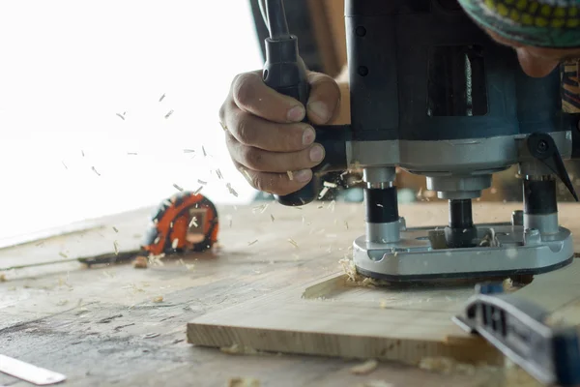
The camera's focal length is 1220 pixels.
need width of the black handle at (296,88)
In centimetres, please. 3.4 centimetres
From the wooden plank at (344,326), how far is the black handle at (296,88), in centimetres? Approximately 23.3 centimetres.
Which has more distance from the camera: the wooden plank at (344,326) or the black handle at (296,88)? My answer is the black handle.
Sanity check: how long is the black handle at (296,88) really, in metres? close to 0.139 metres
